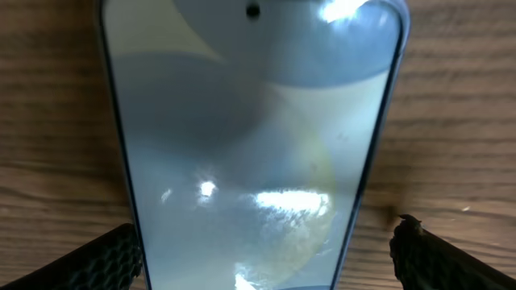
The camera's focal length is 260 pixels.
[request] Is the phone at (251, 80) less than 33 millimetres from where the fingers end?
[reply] No
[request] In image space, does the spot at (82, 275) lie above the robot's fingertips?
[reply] No
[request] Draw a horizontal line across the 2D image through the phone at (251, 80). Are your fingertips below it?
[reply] Yes
